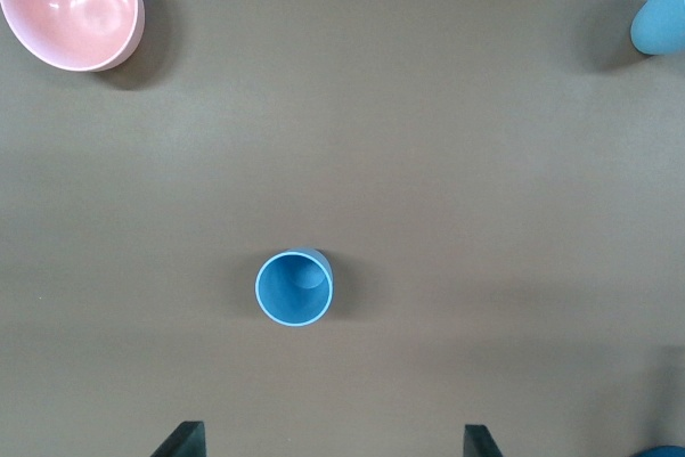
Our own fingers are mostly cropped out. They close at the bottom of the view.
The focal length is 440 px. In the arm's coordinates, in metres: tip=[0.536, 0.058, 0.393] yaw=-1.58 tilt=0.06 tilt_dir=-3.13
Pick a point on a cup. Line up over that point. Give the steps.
Cup: at (294, 282)
Going straight down, the gripper lands at: (355, 266)
Error right in the picture ≈ -0.076 m
Error up in the picture ≈ -0.018 m
Picture right, in the arm's axes = (cos(yaw), sin(yaw)) = (cos(-1.58), sin(-1.58)) = (-0.009, -1.000)
Picture up, in the arm's axes = (-sin(yaw), cos(yaw)) = (1.000, -0.009)
Move = error right × picture right + error up × picture up = -0.076 × (-0.009, -1.000) + (-0.018) × (1.000, -0.009) = (-0.017, 0.076) m
Goal = tip + move = (0.536, 0.058) + (-0.017, 0.076) = (0.519, 0.134) m
Length of the move = √((-0.017)² + 0.076²) = 0.078 m
Lined up already (within 0.02 m)? 0.078 ≥ 0.02, so no
